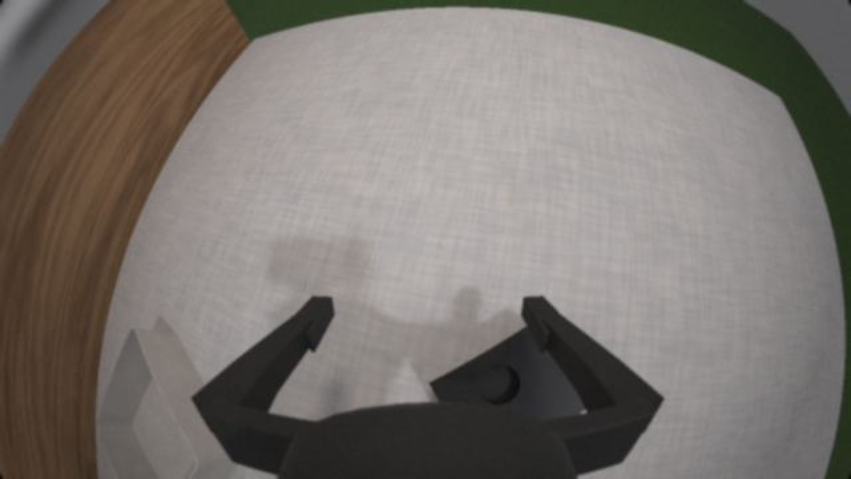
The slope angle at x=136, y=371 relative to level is 90 deg.
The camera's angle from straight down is 24 deg.
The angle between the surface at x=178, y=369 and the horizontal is 90 deg.
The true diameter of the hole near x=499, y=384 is 21 mm.
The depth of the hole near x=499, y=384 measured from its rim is 8 mm.
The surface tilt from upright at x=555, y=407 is 90 deg.
